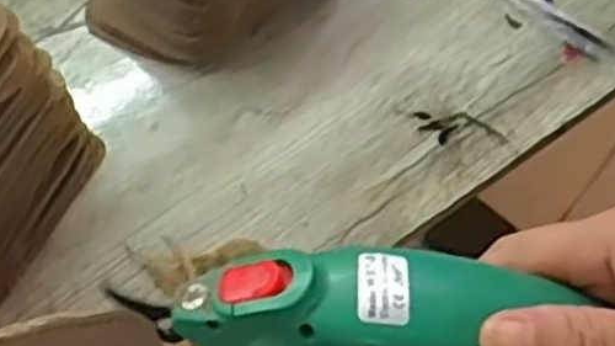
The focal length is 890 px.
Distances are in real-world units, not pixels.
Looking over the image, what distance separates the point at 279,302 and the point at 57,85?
8.75 inches

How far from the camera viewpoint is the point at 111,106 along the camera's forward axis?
0.508 metres

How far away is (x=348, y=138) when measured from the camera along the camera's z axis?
0.507 meters

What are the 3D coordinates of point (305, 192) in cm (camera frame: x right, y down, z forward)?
(-0.2, 1.0, 48.8)

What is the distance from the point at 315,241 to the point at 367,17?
152 mm

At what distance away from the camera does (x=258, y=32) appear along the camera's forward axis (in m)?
0.541

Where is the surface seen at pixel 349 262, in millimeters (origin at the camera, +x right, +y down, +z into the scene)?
(13, 28, 287)

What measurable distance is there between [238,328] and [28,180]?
0.201 metres

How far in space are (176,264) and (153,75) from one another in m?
0.130

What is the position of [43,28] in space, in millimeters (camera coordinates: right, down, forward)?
(-163, -89, 530)

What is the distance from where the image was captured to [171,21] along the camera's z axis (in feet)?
1.640

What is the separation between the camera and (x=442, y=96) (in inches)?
20.51

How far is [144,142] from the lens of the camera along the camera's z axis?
49.8 cm

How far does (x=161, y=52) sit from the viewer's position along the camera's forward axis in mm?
515

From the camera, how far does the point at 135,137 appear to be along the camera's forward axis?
19.67 inches

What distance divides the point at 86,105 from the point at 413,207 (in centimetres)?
19.4

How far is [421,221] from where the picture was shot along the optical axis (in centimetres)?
48.3
